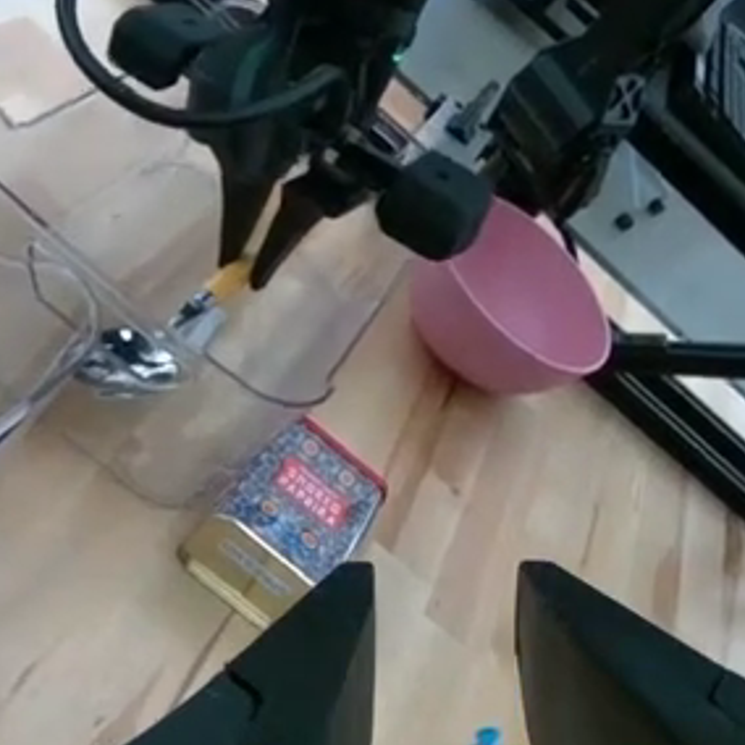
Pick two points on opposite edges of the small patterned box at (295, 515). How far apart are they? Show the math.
Physical span: about 8.9 cm
Endpoints: (226, 599), (348, 452)
Span in the image = sqrt((348 - 226)^2 + (599 - 452)^2) = 191 px
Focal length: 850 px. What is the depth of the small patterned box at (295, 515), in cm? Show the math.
Distance from the camera = focal length * physical span / span in the image = 850 * 8.9 / 191 = 39.6 cm
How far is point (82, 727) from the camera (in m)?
0.320
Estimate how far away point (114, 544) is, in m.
0.367
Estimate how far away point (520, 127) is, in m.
0.581
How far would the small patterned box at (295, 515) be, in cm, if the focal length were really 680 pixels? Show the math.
Distance from the camera = focal length * physical span / span in the image = 680 * 8.9 / 191 = 31.7 cm
